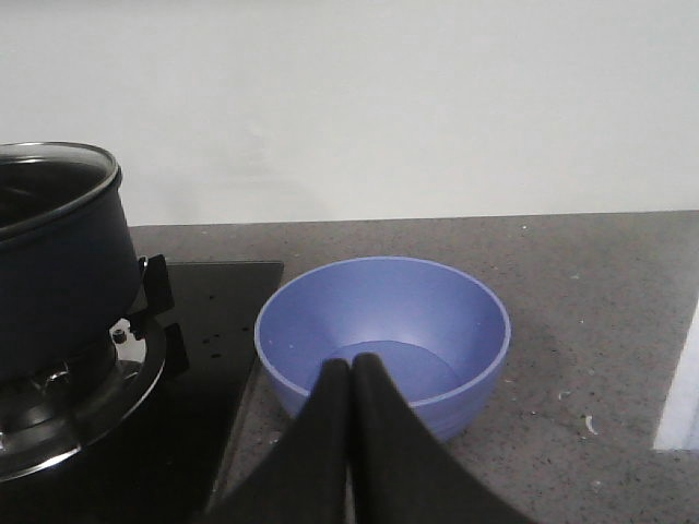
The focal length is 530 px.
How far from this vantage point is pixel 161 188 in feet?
1.959

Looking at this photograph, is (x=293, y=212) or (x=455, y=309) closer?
(x=455, y=309)

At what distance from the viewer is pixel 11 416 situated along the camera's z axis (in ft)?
1.066

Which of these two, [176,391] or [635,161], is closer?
[176,391]

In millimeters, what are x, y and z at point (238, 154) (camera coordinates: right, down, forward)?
(-124, -104, 579)

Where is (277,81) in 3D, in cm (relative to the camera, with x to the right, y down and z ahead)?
(-7.7, -17.1, 54.3)

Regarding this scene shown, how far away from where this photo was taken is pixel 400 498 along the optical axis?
6.5cm

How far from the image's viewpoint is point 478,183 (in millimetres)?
596

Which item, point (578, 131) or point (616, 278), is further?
point (578, 131)

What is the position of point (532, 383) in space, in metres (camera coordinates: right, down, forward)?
(0.121, 0.090, 0.365)

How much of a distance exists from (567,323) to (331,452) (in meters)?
0.387

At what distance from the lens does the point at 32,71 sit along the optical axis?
537mm

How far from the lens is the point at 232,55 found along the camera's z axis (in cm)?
52.9

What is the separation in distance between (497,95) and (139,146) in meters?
0.380

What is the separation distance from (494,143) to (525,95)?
0.057m

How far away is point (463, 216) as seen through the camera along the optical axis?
24.03 inches

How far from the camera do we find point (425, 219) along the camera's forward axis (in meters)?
0.596

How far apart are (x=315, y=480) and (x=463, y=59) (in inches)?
20.84

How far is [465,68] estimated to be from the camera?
1.774 ft

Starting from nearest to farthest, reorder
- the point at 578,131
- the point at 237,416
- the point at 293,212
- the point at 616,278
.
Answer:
the point at 237,416, the point at 616,278, the point at 578,131, the point at 293,212

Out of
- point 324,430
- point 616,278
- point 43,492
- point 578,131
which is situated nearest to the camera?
point 324,430

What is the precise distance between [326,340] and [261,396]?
0.059 meters

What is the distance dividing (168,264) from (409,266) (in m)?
0.257
